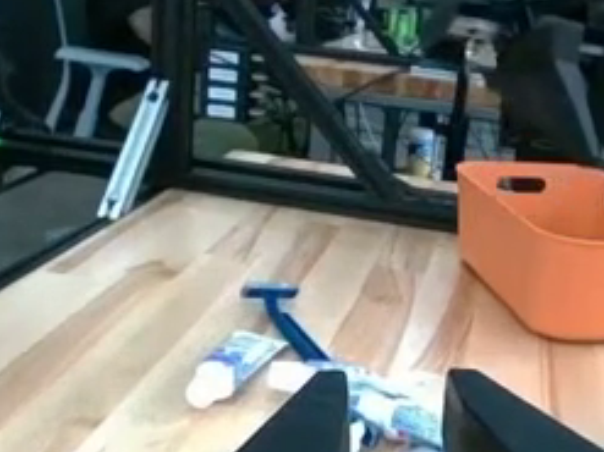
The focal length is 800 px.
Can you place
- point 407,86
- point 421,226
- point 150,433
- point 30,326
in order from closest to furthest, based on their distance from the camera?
1. point 150,433
2. point 30,326
3. point 421,226
4. point 407,86

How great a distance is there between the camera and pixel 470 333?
542 millimetres

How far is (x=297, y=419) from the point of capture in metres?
0.088

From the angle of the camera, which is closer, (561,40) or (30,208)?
(561,40)

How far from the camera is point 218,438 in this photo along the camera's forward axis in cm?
40.1

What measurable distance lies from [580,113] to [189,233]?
36.7 centimetres

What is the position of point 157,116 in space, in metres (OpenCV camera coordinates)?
(-0.135, -0.102, 0.763)

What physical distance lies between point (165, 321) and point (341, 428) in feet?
1.479

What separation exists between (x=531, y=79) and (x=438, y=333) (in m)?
0.183

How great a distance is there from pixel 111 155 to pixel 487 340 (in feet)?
1.508

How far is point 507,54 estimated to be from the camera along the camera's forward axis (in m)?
0.464

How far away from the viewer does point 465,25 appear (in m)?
0.463

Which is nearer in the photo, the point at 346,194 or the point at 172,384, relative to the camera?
the point at 172,384

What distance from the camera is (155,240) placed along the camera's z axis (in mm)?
662

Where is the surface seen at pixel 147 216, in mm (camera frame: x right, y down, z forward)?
(-137, -8, 720)

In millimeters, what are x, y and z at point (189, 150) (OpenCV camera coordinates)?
(-110, -73, 797)

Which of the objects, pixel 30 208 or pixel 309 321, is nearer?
pixel 309 321

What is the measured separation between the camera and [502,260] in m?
0.577

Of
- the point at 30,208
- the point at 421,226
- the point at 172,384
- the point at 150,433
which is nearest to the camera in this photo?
the point at 150,433

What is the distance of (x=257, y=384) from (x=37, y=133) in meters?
0.521

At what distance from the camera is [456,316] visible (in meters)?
0.566

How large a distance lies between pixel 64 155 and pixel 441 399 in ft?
1.762

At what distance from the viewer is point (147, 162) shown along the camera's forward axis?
75.5 cm
